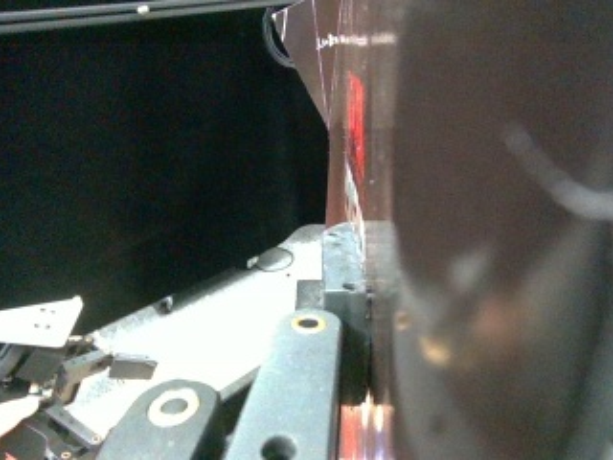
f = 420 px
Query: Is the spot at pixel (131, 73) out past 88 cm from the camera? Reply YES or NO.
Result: YES
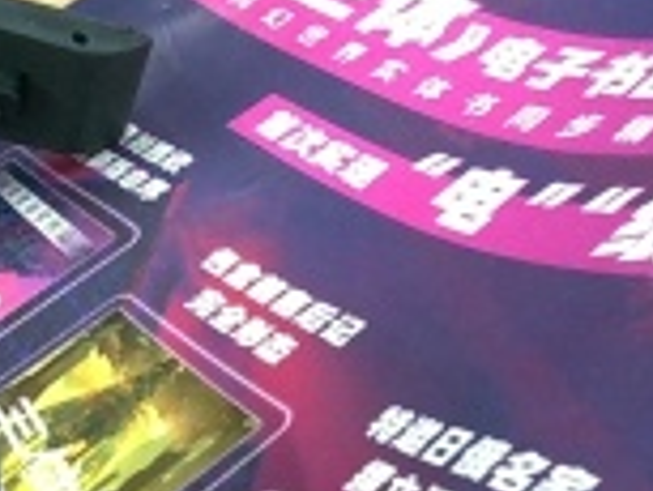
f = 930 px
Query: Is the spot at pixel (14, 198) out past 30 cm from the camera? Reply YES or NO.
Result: NO
